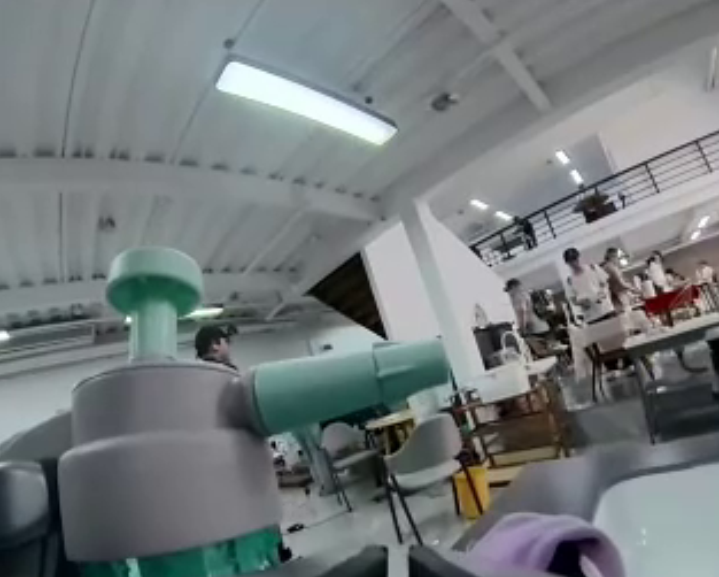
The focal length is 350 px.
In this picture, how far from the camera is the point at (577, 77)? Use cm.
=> 239.8 cm
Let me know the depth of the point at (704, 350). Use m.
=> 1.894 m
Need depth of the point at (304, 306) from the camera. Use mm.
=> 5466 mm
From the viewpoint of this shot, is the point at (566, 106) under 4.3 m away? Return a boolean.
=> true
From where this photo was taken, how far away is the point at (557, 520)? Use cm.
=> 29.8 cm
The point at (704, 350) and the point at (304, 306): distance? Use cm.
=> 496.7 cm
